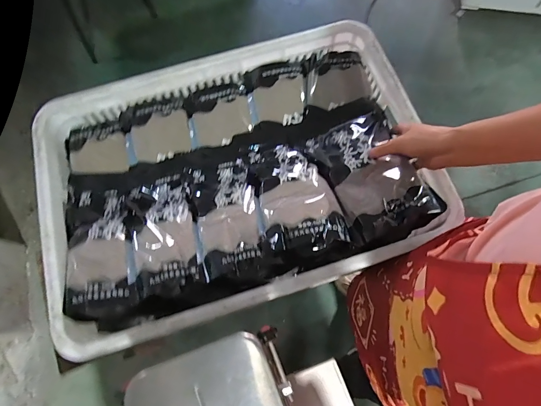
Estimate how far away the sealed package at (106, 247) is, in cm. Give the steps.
Endpoints: (102, 174), (102, 319)
Actual size ≈ 23.3 cm
Size in pixels = 319 - 174 = 145 px
Focal length ≈ 320 px
Distance = focal length · actual size / size in pixels = 320 · 23.3 / 145 = 51.4 cm
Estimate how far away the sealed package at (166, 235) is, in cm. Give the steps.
Endpoints: (150, 183), (171, 297)
Actual size ≈ 18.3 cm
Size in pixels = √((171 - 150)² + (297 - 183)²) = 116 px
Distance = focal length · actual size / size in pixels = 320 · 18.3 / 116 = 50.5 cm
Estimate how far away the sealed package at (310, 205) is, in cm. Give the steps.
Endpoints: (284, 146), (284, 250)
Actual size ≈ 16.6 cm
Size in pixels = 250 - 146 = 104 px
Distance = focal length · actual size / size in pixels = 320 · 16.6 / 104 = 51.1 cm
